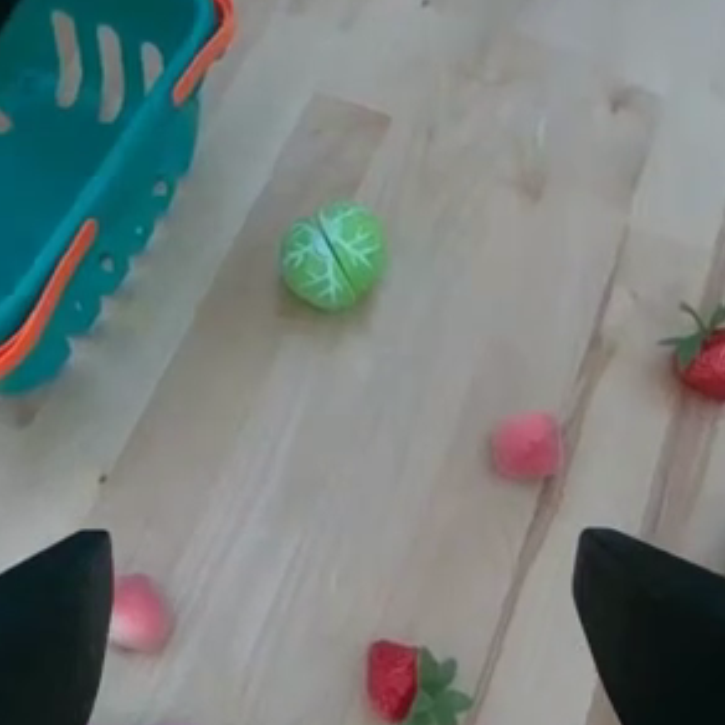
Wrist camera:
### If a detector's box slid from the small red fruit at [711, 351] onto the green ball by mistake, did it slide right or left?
left

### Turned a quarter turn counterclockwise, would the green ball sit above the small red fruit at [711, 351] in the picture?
no

